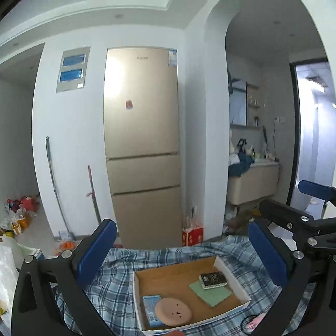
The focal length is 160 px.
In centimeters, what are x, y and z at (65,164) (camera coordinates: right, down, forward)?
(-105.5, -4.6, 137.9)

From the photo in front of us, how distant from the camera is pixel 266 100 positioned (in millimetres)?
1785

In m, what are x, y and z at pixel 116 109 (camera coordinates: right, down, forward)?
(-0.345, -0.385, 0.965)

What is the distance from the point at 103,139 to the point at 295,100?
2.26 metres

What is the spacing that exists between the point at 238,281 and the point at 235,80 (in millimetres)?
2045

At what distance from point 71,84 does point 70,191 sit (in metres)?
1.09

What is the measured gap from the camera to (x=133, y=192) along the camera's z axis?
1.10m

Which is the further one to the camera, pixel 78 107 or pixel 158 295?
pixel 78 107

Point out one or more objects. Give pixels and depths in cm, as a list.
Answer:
- small black packet (213, 279): 31.2 cm
- tall beige fridge (143, 145): 105.8 cm
- green sheet (214, 294): 28.5 cm
- small red carton (192, 237): 136.5 cm
- blue plaid cloth (110, 292): 29.8 cm
- shallow cardboard box (141, 297): 29.1 cm

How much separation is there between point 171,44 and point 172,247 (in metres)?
2.13

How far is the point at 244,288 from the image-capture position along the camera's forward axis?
0.28m

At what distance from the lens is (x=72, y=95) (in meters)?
1.26

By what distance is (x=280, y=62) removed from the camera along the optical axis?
1.38 metres

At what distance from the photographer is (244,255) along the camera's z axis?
0.37 m

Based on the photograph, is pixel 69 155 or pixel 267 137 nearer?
pixel 69 155

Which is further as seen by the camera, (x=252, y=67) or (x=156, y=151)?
(x=252, y=67)

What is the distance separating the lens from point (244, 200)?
149.1cm

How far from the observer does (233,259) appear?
0.38m
